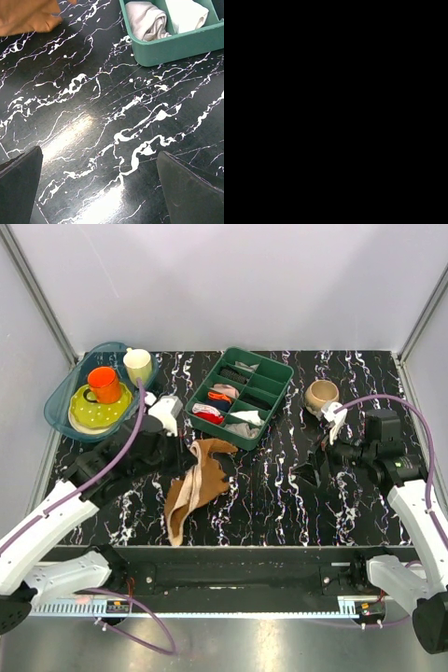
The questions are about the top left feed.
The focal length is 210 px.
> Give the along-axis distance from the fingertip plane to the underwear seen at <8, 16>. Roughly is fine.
11 in from the fingertips.
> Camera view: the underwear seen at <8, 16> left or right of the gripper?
left
